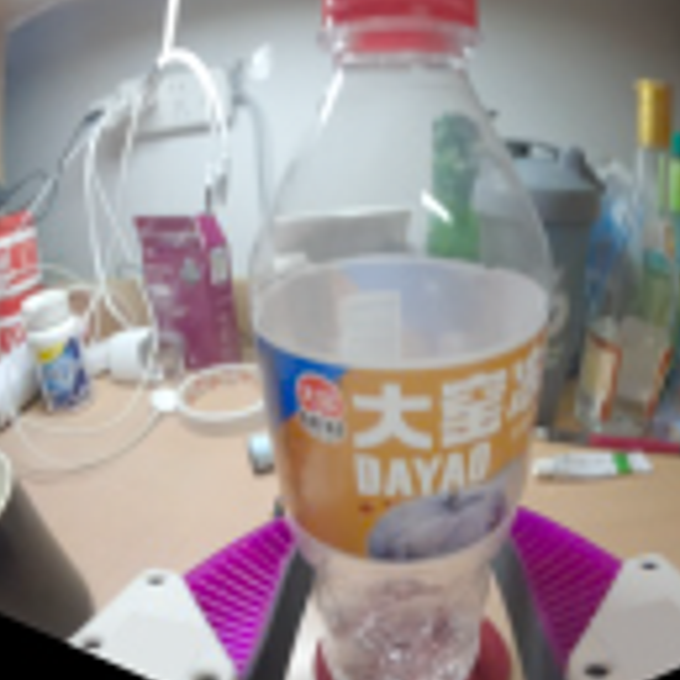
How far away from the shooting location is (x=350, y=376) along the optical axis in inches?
2.99

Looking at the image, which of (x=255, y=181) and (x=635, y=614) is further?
(x=255, y=181)

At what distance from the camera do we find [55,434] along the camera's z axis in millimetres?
369

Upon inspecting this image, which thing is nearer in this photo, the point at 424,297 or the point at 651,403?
the point at 424,297

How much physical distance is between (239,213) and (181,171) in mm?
107

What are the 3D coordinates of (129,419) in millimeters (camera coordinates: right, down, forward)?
(-201, 75, 399)

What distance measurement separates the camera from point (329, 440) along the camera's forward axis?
83 millimetres

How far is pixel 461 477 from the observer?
8.3 centimetres

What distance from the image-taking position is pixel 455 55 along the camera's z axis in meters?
0.076

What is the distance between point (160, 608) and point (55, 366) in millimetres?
380

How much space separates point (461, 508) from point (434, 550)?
0.013 meters

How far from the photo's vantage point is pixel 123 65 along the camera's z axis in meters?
0.526

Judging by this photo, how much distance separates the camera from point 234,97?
1.763ft

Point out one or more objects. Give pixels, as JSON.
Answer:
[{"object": "clear pitcher-like vessel", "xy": [403, 181]}, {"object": "clear plastic bottle", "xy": [403, 318]}]

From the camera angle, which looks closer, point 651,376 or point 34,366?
point 651,376

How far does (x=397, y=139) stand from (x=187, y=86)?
0.586 m

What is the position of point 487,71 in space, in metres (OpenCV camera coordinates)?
(0.175, -0.339, 0.486)

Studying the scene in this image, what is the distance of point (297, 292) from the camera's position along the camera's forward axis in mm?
78
